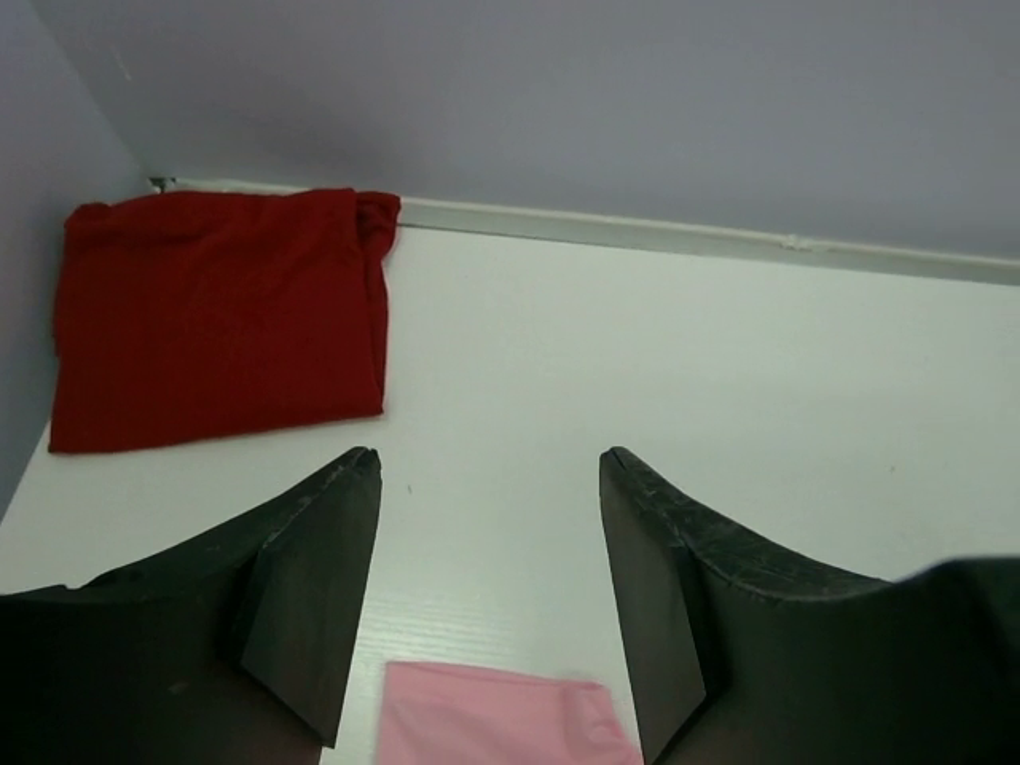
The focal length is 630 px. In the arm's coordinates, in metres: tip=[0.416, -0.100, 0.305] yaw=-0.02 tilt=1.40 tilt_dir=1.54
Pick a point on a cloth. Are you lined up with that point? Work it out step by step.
Cloth: pixel (448, 713)
Spot straight below the gripper: (481, 638)
Offset right in the picture ≈ -0.020 m
Offset up in the picture ≈ -0.043 m
Picture right, in the arm's axes = (cos(yaw), sin(yaw)) = (cos(-0.02), sin(-0.02)) = (1.000, -0.020)
Picture up, in the arm's axes = (-sin(yaw), cos(yaw)) = (0.020, 1.000)
Move = offset right × picture right + offset up × picture up = -0.020 × (1.000, -0.020) + (-0.043) × (0.020, 1.000) = (-0.021, -0.043) m
Goal = tip + move = (0.416, -0.100) + (-0.021, -0.043) = (0.395, -0.143) m
Distance to move = √((-0.021)² + (-0.043)²) = 0.048 m
Lined up (within 0.02 m)? 0.048 ≥ 0.02, so no
